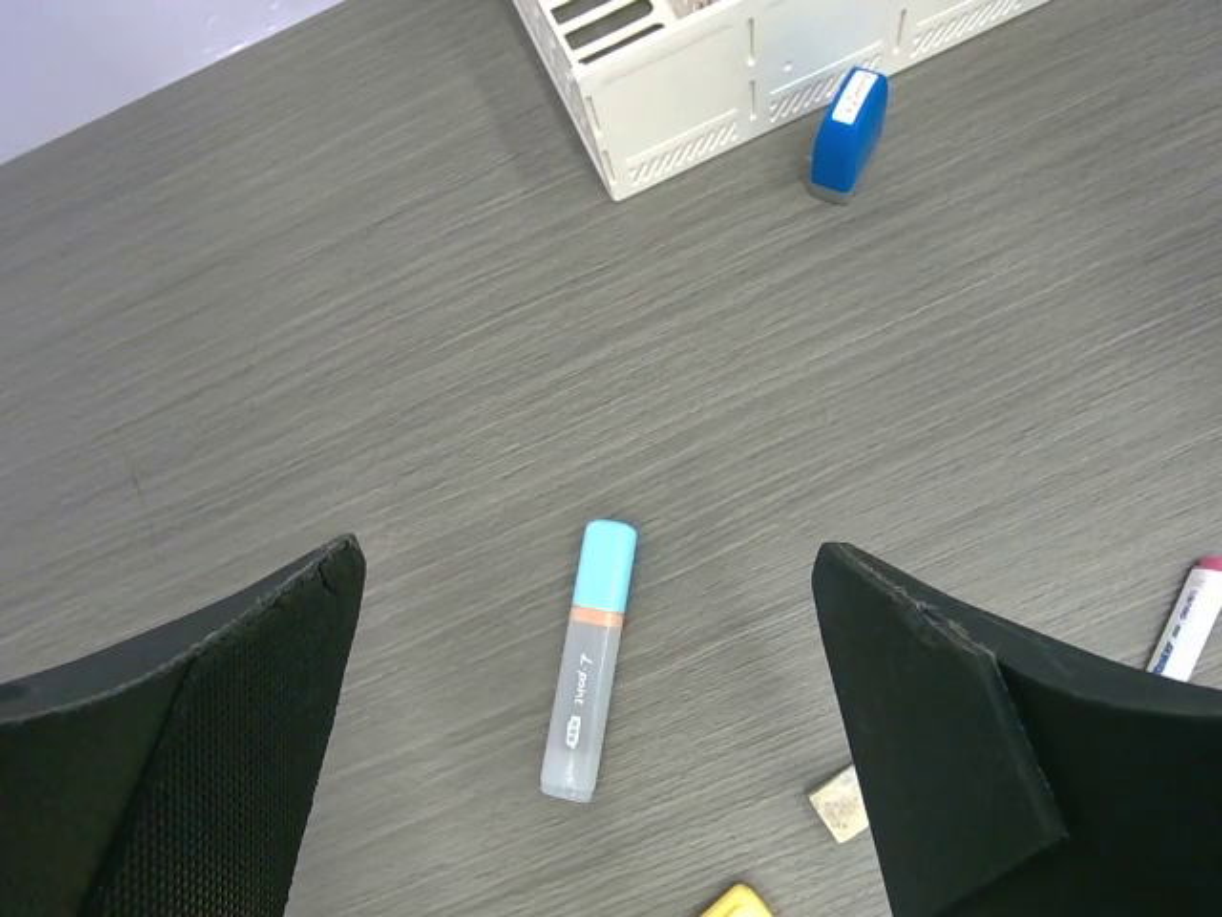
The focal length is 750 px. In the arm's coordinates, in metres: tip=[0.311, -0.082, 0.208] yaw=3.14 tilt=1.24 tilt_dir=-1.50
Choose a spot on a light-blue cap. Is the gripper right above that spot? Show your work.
Light-blue cap: pixel (606, 566)
Going straight down, the gripper lands at: (693, 654)
Error right in the picture ≈ -0.034 m
Error up in the picture ≈ 0.037 m
Picture right, in the arm's axes = (cos(yaw), sin(yaw)) = (cos(3.14), sin(3.14)) = (-1.000, 0.002)
Picture up, in the arm's axes = (-sin(yaw), cos(yaw)) = (-0.002, -1.000)
Move = error right × picture right + error up × picture up = -0.034 × (-1.000, 0.002) + 0.037 × (-0.002, -1.000) = (0.034, -0.037) m
New position = tip + move = (0.311, -0.082) + (0.034, -0.037) = (0.345, -0.119) m
Length of the move = √(0.034² + (-0.037)²) = 0.050 m
Lined up (within 0.02 m)? 0.050 ≥ 0.02, so no
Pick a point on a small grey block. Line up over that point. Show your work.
Small grey block: pixel (839, 805)
Going straight down, the gripper lands at: (693, 654)
Error right in the picture ≈ 0.055 m
Error up in the picture ≈ -0.060 m
Picture right, in the arm's axes = (cos(yaw), sin(yaw)) = (cos(3.14), sin(3.14)) = (-1.000, 0.002)
Picture up, in the arm's axes = (-sin(yaw), cos(yaw)) = (-0.002, -1.000)
Move = error right × picture right + error up × picture up = 0.055 × (-1.000, 0.002) + (-0.060) × (-0.002, -1.000) = (-0.055, 0.060) m
New position = tip + move = (0.311, -0.082) + (-0.055, 0.060) = (0.256, -0.022) m
Length of the move = √((-0.055)² + 0.060²) = 0.081 m
Already lined up (within 0.02 m)? 0.081 ≥ 0.02, so no
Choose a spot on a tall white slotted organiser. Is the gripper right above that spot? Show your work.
Tall white slotted organiser: pixel (726, 86)
Going straight down, the gripper lands at: (693, 654)
Error right in the picture ≈ 0.035 m
Error up in the picture ≈ 0.262 m
Picture right, in the arm's axes = (cos(yaw), sin(yaw)) = (cos(3.14), sin(3.14)) = (-1.000, 0.002)
Picture up, in the arm's axes = (-sin(yaw), cos(yaw)) = (-0.002, -1.000)
Move = error right × picture right + error up × picture up = 0.035 × (-1.000, 0.002) + 0.262 × (-0.002, -1.000) = (-0.036, -0.262) m
New position = tip + move = (0.311, -0.082) + (-0.036, -0.262) = (0.275, -0.344) m
Length of the move = √((-0.036)² + (-0.262)²) = 0.264 m
Lined up (within 0.02 m)? 0.264 ≥ 0.02, so no
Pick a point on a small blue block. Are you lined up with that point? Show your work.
Small blue block: pixel (850, 130)
Going straight down, the gripper lands at: (693, 654)
Error right in the picture ≈ 0.088 m
Error up in the picture ≈ 0.223 m
Picture right, in the arm's axes = (cos(yaw), sin(yaw)) = (cos(3.14), sin(3.14)) = (-1.000, 0.002)
Picture up, in the arm's axes = (-sin(yaw), cos(yaw)) = (-0.002, -1.000)
Move = error right × picture right + error up × picture up = 0.088 × (-1.000, 0.002) + 0.223 × (-0.002, -1.000) = (-0.088, -0.223) m
New position = tip + move = (0.311, -0.082) + (-0.088, -0.223) = (0.223, -0.305) m
Length of the move = √((-0.088)² + (-0.223)²) = 0.240 m
Lined up (within 0.02 m)? 0.240 ≥ 0.02, so no
